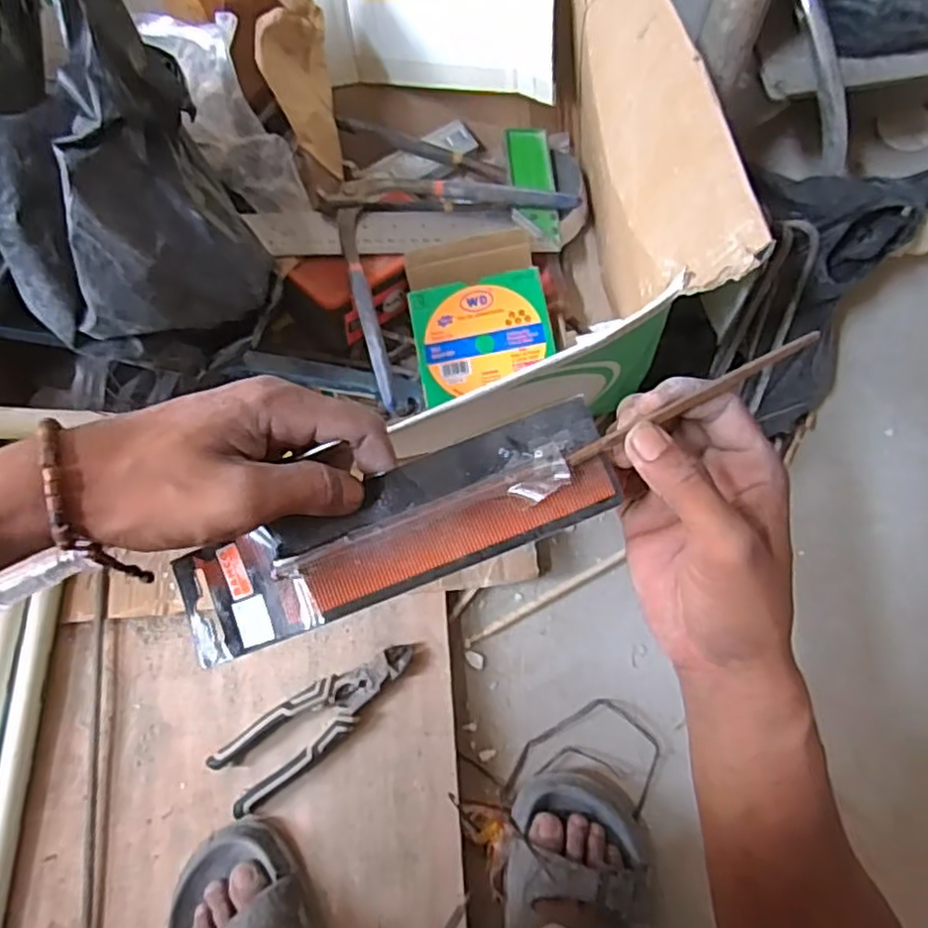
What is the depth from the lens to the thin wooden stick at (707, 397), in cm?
28.8
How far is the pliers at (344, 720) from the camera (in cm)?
57.1
